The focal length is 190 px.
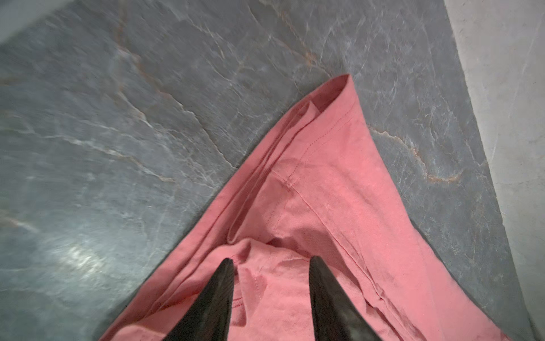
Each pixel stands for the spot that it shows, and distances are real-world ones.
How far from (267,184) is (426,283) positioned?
0.246m

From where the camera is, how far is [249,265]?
13.8 cm

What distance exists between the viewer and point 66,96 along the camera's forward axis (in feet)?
0.336

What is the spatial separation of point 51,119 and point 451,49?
0.360 meters

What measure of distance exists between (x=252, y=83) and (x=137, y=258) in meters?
0.135

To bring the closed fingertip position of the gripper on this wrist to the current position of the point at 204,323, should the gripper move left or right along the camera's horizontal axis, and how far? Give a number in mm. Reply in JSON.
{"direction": "left", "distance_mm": 20}

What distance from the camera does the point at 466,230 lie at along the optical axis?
0.932 feet

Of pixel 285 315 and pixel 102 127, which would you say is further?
pixel 285 315

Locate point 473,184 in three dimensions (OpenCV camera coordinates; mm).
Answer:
(291, 30, 276)

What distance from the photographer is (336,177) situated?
0.169 meters

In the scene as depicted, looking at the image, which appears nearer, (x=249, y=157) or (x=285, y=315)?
(x=249, y=157)

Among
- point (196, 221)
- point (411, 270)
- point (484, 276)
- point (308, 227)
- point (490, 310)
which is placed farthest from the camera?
point (490, 310)

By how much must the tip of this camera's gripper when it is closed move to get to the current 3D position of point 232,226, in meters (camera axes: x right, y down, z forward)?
(-0.029, -0.007, 0.046)

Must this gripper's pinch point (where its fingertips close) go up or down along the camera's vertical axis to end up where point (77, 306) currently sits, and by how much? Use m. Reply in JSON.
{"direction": "down", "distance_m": 0.031}

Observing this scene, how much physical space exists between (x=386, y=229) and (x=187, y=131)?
0.676 feet

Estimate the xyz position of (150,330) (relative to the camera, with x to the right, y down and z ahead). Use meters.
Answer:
(-0.077, 0.099, 0.120)

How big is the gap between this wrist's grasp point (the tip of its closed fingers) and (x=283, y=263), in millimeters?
61

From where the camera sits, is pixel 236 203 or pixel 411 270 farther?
pixel 411 270

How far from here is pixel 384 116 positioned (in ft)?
0.630

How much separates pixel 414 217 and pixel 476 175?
0.455ft

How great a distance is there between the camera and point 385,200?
190mm

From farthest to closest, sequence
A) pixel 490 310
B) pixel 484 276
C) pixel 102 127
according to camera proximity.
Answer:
pixel 490 310 > pixel 484 276 > pixel 102 127

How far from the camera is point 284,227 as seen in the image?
0.153 m

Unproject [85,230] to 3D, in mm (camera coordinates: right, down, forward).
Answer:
(-110, 38, 112)

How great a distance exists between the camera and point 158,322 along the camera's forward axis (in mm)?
122

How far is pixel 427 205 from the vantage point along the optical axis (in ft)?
0.780

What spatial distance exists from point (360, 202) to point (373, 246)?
0.176ft
